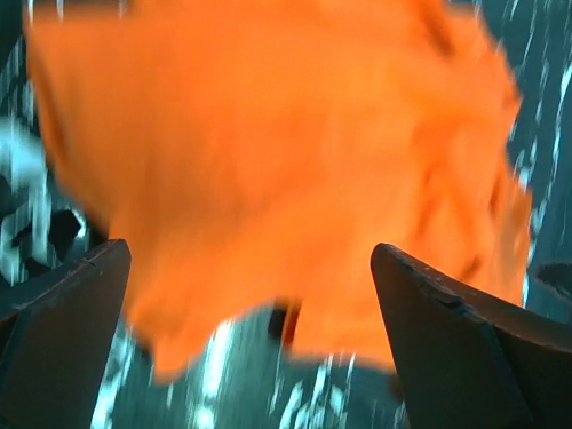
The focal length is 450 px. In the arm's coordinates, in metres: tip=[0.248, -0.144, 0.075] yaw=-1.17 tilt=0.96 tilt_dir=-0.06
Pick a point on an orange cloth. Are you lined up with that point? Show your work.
Orange cloth: at (288, 108)
Where the gripper would land if lowered straight down: (191, 238)
Gap right in the picture ≈ 0.043 m
Gap up in the picture ≈ 0.058 m
Picture right, in the arm's axes = (cos(yaw), sin(yaw)) = (cos(-1.17), sin(-1.17)) = (0.390, -0.921)
Picture up, in the arm's axes = (-sin(yaw), cos(yaw)) = (0.921, 0.390)
Move = gap right * picture right + gap up * picture up = 0.043 * (0.390, -0.921) + 0.058 * (0.921, 0.390) = (0.070, -0.017) m
Target = tip + move = (0.248, -0.144) + (0.070, -0.017) = (0.318, -0.161) m
Length of the move = sqrt(0.070^2 + (-0.017)^2) = 0.072 m
Lined up (within 0.02 m)? 0.072 >= 0.02, so no
